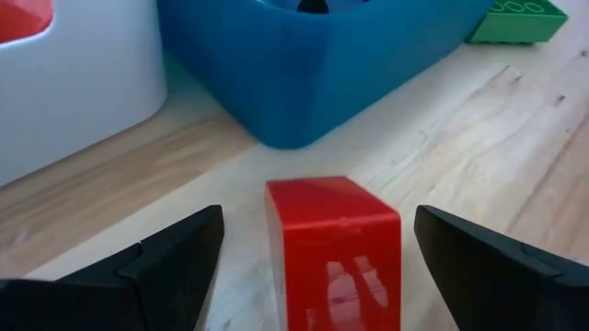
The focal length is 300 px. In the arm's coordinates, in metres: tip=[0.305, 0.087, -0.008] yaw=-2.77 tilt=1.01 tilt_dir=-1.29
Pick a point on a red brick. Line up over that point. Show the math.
Red brick: pixel (336, 248)
Going straight down, the gripper lands at: (324, 220)
Offset right in the image ≈ -0.004 m
Offset up in the image ≈ -0.022 m
Image right, in the arm's axes = (cos(yaw), sin(yaw)) = (cos(-2.77), sin(-2.77)) = (-0.932, -0.363)
Image up, in the arm's axes = (-sin(yaw), cos(yaw)) = (0.363, -0.932)
Move = offset right · image right + offset up · image up = -0.004 · (-0.932, -0.363) + (-0.022) · (0.363, -0.932) = (-0.004, 0.022) m
Goal = tip + move = (0.305, 0.087) + (-0.004, 0.022) = (0.301, 0.109) m
Length of the move = √((-0.004)² + 0.022²) = 0.022 m
Lined up before the move (within 0.02 m)? 0.022 ≥ 0.02, so no
